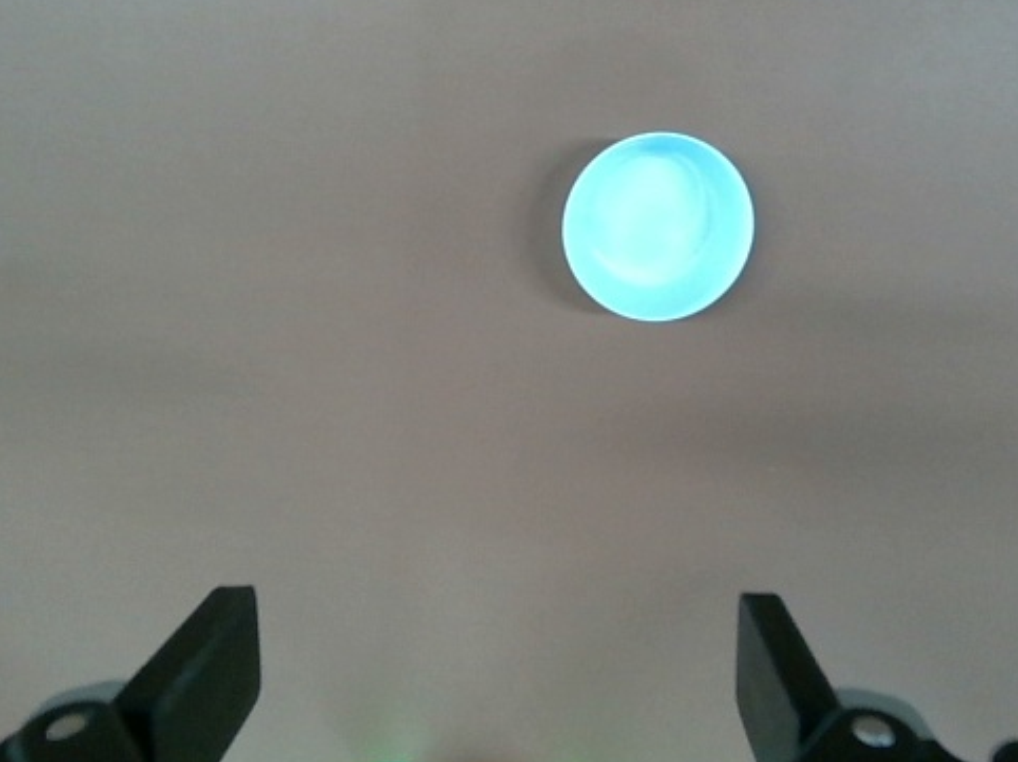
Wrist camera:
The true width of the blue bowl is 0.12 metres.
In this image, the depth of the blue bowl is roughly 0.55 metres.
